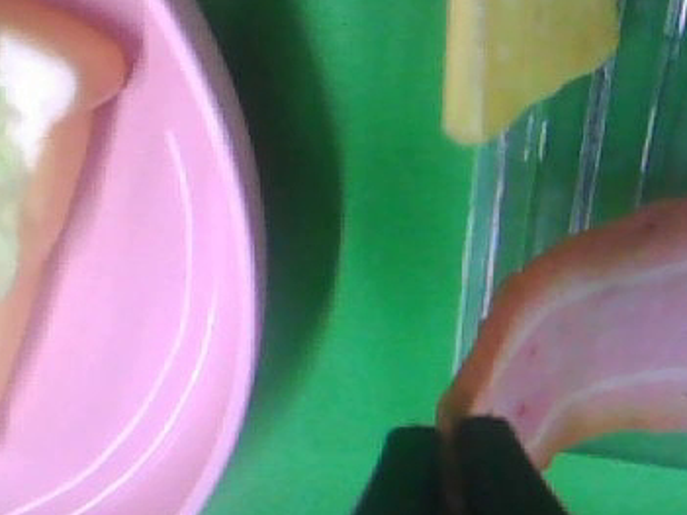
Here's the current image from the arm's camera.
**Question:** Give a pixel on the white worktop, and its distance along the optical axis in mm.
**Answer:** Not visible

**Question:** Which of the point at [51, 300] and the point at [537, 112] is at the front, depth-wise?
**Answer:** point at [537, 112]

